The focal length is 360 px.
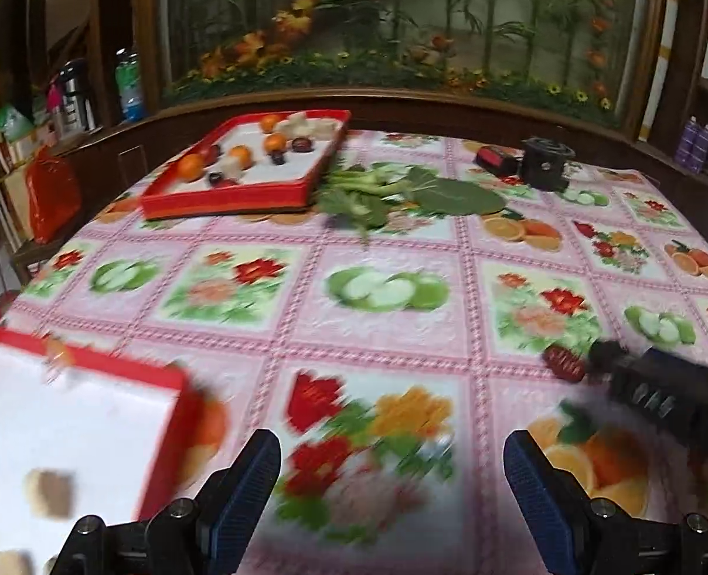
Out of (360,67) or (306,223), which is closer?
(306,223)

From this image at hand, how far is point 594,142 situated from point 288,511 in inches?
47.05

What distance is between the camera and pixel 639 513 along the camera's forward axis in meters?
0.102

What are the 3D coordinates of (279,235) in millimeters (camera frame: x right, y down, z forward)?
(-58, -41, 277)

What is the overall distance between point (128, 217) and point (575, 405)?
411mm

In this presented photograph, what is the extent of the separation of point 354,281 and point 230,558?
0.181m

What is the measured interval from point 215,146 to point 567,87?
1.049 metres

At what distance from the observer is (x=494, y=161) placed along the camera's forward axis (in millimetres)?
378

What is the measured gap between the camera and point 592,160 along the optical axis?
2.964 feet

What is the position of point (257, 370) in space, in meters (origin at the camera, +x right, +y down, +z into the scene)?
(-0.050, 0.041, 0.176)

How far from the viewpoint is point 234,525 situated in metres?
0.069

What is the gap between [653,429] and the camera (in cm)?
13.5

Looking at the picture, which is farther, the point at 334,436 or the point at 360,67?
the point at 360,67

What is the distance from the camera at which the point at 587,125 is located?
0.870 metres

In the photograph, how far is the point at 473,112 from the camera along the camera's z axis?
901 millimetres

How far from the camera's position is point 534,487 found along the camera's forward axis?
75mm

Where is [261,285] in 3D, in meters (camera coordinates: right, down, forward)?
(-0.060, -0.002, 0.230)

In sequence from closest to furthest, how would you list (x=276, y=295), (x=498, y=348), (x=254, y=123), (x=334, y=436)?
(x=334, y=436) → (x=498, y=348) → (x=276, y=295) → (x=254, y=123)

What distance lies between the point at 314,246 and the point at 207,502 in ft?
0.680

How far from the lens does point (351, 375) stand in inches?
6.80

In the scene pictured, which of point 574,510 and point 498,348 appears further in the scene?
point 498,348

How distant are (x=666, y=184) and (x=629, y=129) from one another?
214 mm

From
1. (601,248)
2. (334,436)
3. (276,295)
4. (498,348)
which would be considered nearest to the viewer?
(334,436)
